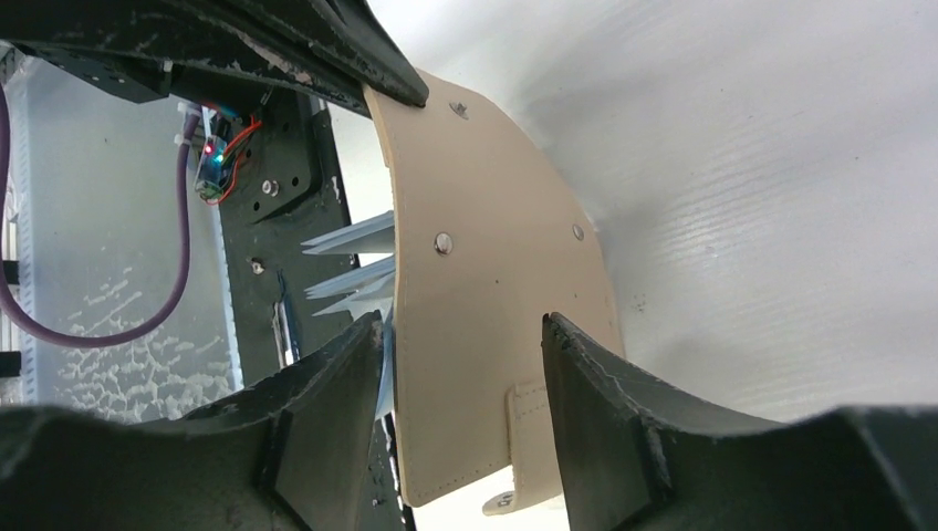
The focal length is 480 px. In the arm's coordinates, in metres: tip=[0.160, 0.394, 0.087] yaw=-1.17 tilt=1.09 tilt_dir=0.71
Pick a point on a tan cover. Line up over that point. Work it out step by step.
Tan cover: pixel (480, 188)
Going straight down, the gripper lands at: (461, 320)
Offset right in the image ≈ 0.007 m
Offset up in the image ≈ 0.042 m
Image right, in the arm's axes = (cos(yaw), sin(yaw)) = (cos(-1.17), sin(-1.17)) = (0.390, -0.921)
Image up, in the arm's axes = (-sin(yaw), cos(yaw)) = (0.921, 0.390)
Move = offset right × image right + offset up × image up = 0.007 × (0.390, -0.921) + 0.042 × (0.921, 0.390) = (0.041, 0.010) m
Goal = tip + move = (0.160, 0.394) + (0.041, 0.010) = (0.201, 0.404) m
Length of the move = √(0.041² + 0.010²) = 0.042 m
Lined up already (within 0.02 m)? 0.042 ≥ 0.02, so no
